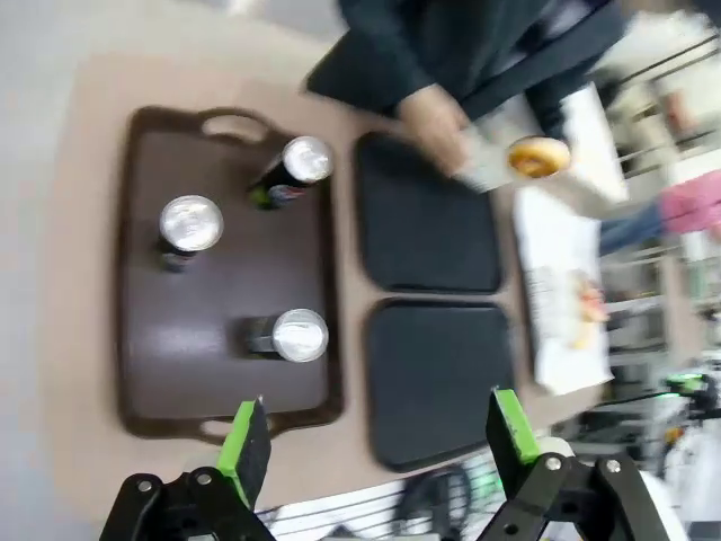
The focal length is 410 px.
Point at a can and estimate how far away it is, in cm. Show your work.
Location: (304, 163)
Edge pixels: (277, 160), (305, 189)
Size in the image = √((305 − 277)² + (189 − 160)²) = 40 px
True size ≈ 4.4 cm
Depth = focal length × true size / size in the image = 410 × 4.4 / 40 = 45.1 cm
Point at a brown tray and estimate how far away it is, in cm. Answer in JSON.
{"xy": [186, 372], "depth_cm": 43.0}
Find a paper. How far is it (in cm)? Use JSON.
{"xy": [557, 239], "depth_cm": 87.4}
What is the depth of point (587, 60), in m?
0.57
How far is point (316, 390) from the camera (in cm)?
51.3
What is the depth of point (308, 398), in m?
0.51
